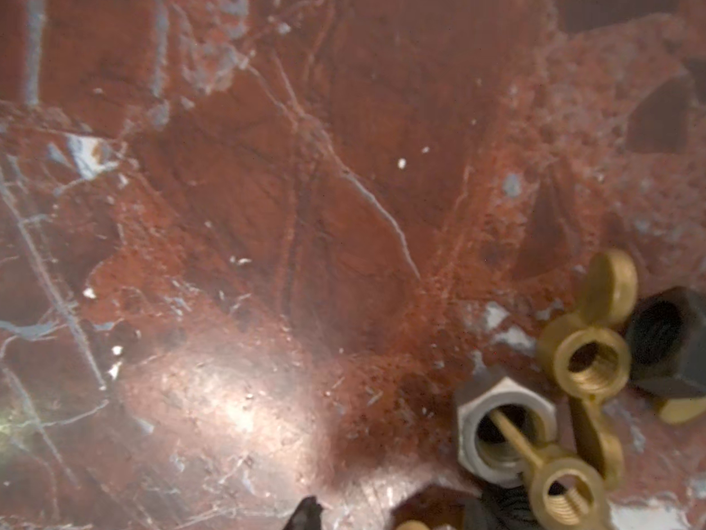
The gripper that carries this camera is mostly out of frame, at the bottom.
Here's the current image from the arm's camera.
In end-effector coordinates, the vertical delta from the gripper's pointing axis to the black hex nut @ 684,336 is 4.7 cm up.
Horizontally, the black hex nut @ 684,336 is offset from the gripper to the right.
